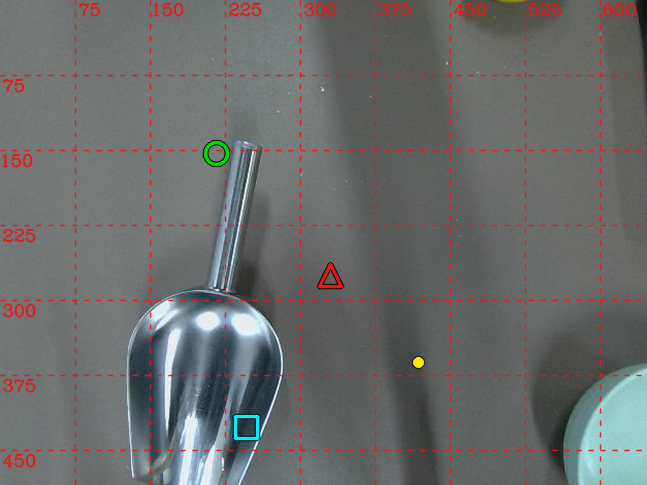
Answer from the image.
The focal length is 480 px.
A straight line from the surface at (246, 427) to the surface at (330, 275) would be 0.118 metres long.
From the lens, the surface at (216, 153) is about 0.346 metres away.
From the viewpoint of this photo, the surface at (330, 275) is 0.347 metres away.
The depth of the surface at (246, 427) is 0.310 metres.
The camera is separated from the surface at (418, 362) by 0.348 metres.
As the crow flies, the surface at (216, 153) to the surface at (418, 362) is 0.212 metres.
